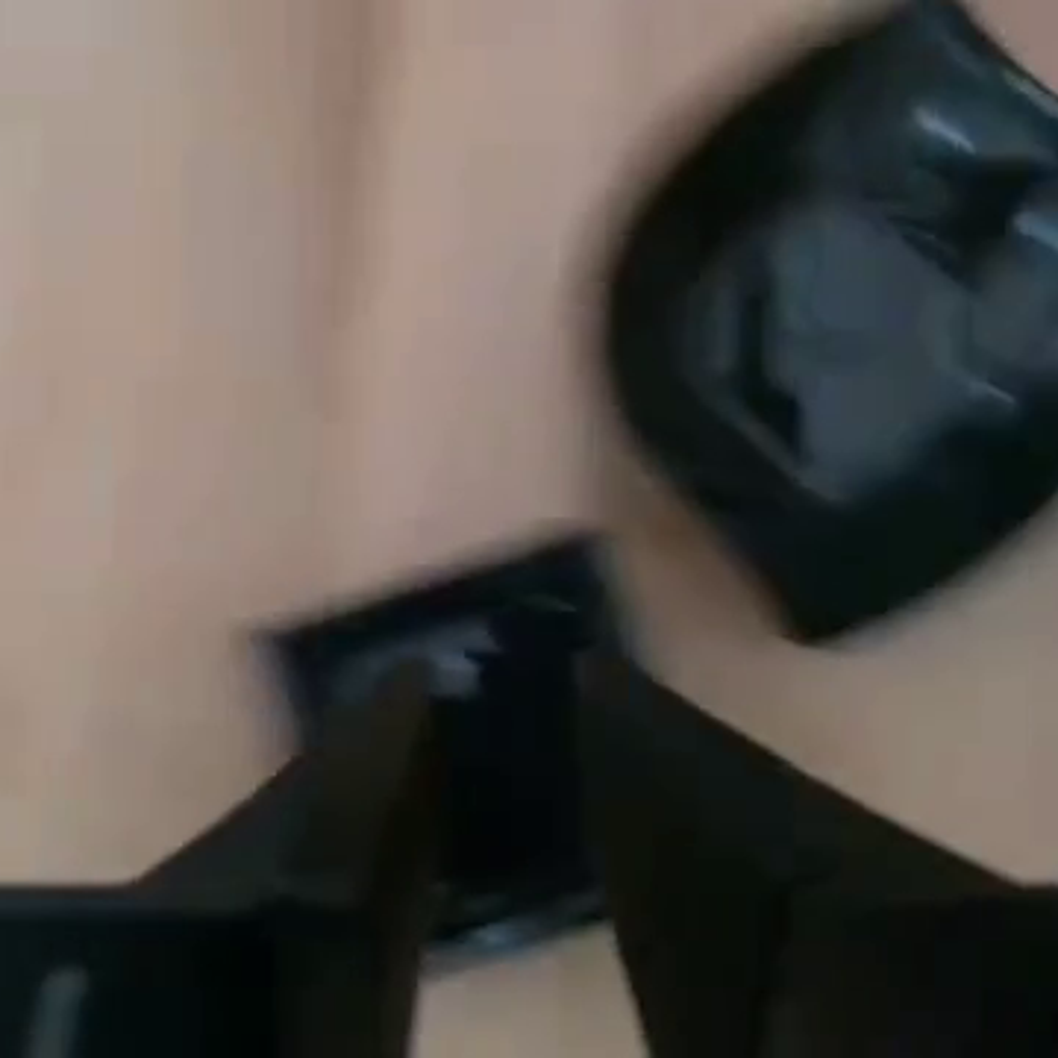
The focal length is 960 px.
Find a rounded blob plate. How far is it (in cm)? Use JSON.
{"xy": [889, 310], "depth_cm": 14.8}
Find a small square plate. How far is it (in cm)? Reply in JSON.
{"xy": [462, 636], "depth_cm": 16.6}
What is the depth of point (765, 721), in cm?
16.6
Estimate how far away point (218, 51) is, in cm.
19.7
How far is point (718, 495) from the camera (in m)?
0.15
